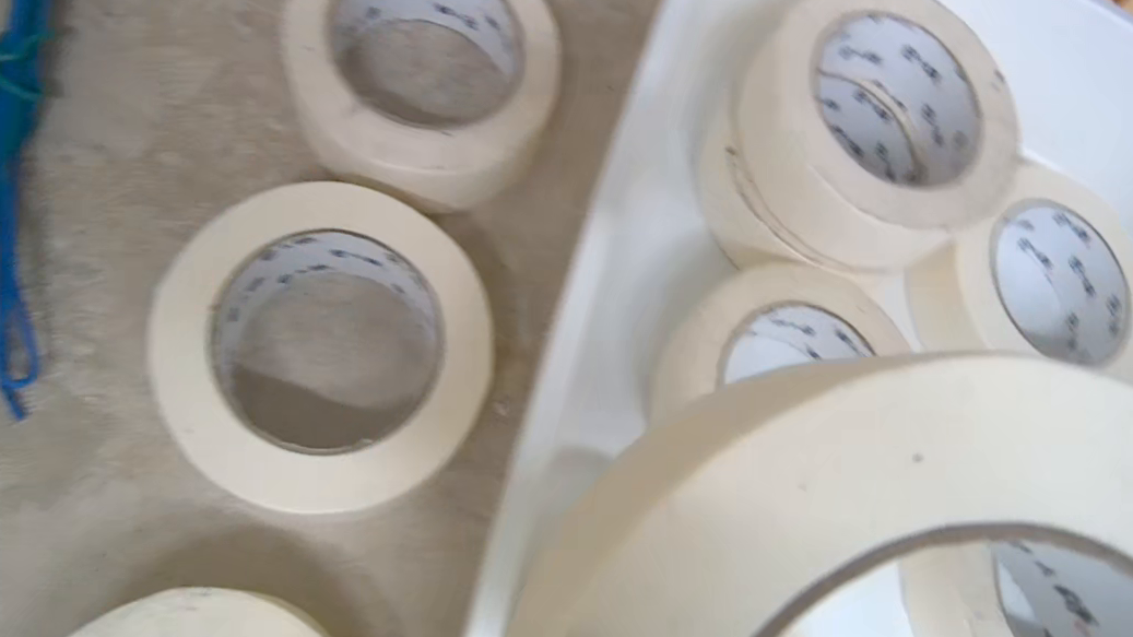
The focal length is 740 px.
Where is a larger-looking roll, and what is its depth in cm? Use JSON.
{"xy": [876, 122], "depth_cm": 36.2}
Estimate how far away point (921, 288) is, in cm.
36.1
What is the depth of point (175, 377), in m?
0.247
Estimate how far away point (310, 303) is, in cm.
30.1
